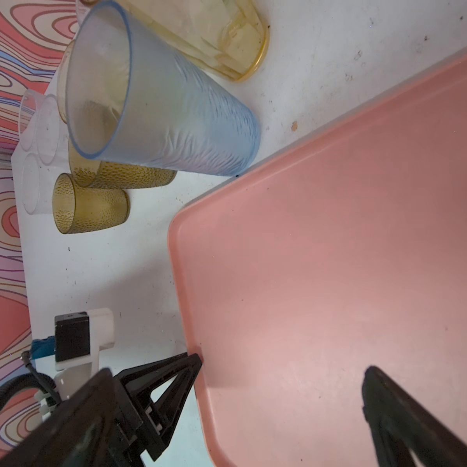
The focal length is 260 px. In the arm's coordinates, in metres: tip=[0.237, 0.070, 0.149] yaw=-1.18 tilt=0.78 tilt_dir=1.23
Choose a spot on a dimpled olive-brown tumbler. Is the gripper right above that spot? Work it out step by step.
Dimpled olive-brown tumbler: pixel (87, 209)
Going straight down, the gripper lands at: (342, 306)
Offset right in the picture ≈ -0.289 m
Offset up in the picture ≈ 0.082 m
Picture right, in the arm's axes = (cos(yaw), sin(yaw)) = (cos(-1.18), sin(-1.18)) = (0.381, -0.925)
Picture up, in the arm's axes = (-sin(yaw), cos(yaw)) = (0.925, 0.381)
Move = offset right × picture right + offset up × picture up = -0.289 × (0.381, -0.925) + 0.082 × (0.925, 0.381) = (-0.034, 0.299) m
New position = tip + move = (0.237, 0.070) + (-0.034, 0.299) = (0.203, 0.369) m
Length of the move = √((-0.034)² + 0.299²) = 0.301 m
Lined up (within 0.02 m)? 0.301 ≥ 0.02, so no
